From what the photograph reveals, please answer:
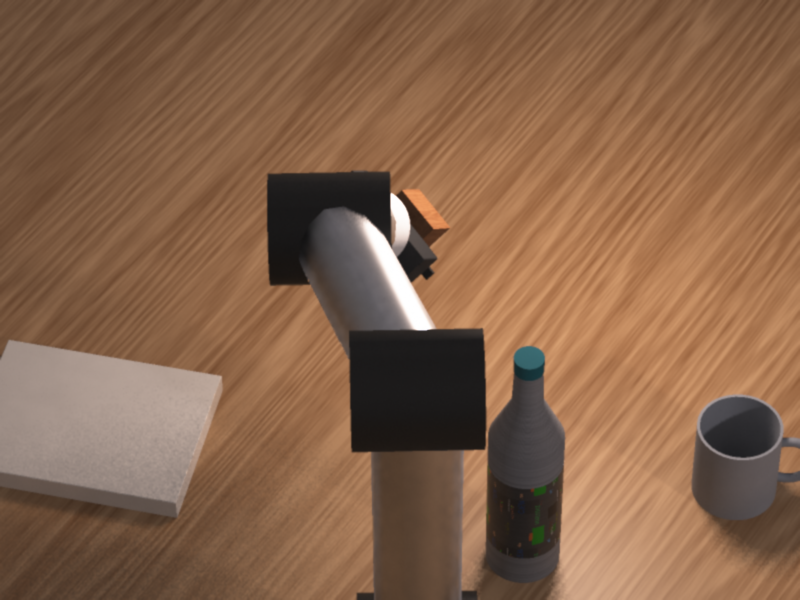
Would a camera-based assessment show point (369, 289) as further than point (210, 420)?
No

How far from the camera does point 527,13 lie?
12.573 feet

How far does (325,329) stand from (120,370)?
233mm

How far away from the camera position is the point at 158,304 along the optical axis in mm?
3512

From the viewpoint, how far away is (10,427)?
336.0 cm

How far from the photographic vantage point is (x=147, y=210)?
361.1 cm

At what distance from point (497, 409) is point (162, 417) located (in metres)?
0.356

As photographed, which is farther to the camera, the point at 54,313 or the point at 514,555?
the point at 54,313

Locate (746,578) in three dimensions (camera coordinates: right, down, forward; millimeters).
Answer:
(352, 283, 3248)

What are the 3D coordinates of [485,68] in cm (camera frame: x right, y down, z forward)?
(10.1, -27.3, 376.7)

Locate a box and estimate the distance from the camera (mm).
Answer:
(101, 427), 3359 mm

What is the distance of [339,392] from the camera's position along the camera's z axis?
342.3cm

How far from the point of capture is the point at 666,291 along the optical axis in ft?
11.549

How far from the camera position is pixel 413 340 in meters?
2.693

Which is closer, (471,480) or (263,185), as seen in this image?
(471,480)

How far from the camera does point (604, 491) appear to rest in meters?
3.327

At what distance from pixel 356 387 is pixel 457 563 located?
0.291 metres

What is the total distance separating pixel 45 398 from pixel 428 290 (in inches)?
17.52
